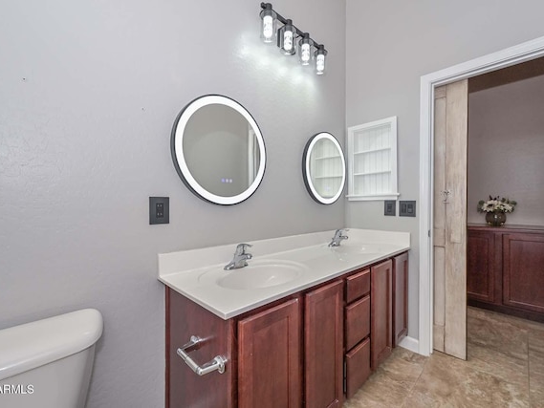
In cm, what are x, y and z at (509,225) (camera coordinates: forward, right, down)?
(251, 236, 22)

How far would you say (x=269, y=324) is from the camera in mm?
868

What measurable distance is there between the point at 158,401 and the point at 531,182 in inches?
144

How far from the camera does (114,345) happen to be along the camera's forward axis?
1.01m

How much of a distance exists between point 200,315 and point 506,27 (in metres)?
2.22

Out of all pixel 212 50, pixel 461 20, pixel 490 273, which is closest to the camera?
pixel 212 50

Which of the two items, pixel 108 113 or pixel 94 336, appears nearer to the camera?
pixel 94 336

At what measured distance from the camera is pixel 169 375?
1.13 meters

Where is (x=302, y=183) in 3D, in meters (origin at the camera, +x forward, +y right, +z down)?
(1.77, 0.22, -0.14)

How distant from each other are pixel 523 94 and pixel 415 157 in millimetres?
1981

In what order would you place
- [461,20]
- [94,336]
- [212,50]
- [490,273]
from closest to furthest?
[94,336], [212,50], [461,20], [490,273]

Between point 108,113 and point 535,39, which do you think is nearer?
point 108,113

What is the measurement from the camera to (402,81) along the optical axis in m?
1.87

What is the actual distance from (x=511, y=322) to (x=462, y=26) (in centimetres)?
247

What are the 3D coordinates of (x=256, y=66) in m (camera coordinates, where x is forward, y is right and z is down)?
(1.49, -0.09, -0.82)

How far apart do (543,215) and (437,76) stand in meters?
2.04

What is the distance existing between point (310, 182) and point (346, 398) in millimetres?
1258

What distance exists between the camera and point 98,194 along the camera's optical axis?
37.9 inches

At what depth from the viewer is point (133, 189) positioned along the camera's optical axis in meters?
1.04

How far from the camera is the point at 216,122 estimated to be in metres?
1.30

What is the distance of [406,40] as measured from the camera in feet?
6.11

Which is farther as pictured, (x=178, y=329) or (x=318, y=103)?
(x=318, y=103)

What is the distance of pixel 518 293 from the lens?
7.47ft
